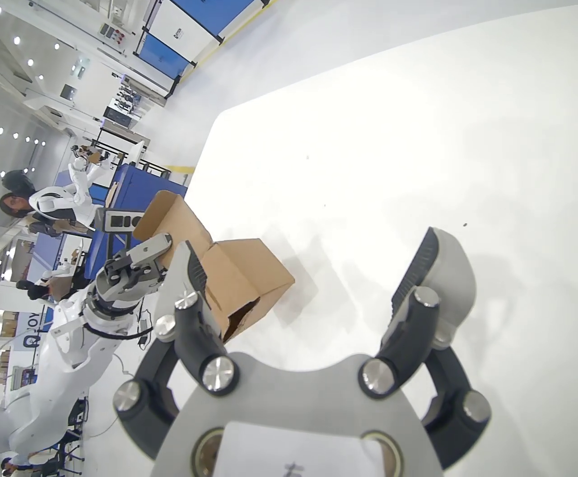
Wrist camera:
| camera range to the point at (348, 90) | 35 cm. |
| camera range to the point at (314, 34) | 192 cm. |
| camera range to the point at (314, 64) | 176 cm. |
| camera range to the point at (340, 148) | 33 cm. |
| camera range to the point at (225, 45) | 367 cm. |
